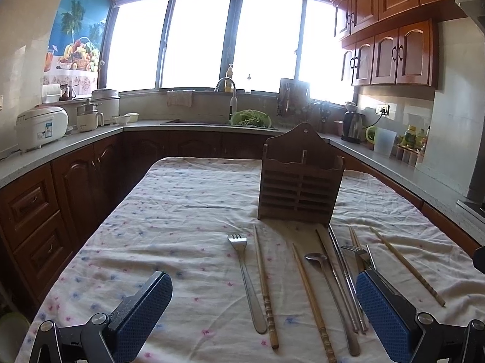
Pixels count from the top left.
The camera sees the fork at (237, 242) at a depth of 325 millimetres.
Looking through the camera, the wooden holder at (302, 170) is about 378 millimetres away.
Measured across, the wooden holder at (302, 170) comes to 144 millimetres.
